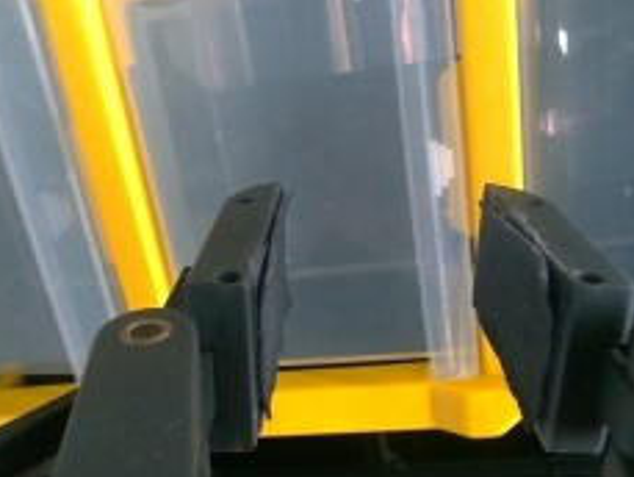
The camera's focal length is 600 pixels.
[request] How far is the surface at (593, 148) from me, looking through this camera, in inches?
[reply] 5.6 in
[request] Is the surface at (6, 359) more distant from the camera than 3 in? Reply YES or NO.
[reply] YES
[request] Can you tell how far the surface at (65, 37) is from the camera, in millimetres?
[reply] 142 mm
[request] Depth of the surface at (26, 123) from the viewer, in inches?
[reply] 5.8 in
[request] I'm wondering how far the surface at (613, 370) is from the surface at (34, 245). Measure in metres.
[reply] 0.138 m
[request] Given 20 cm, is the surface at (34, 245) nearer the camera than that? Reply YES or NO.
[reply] YES
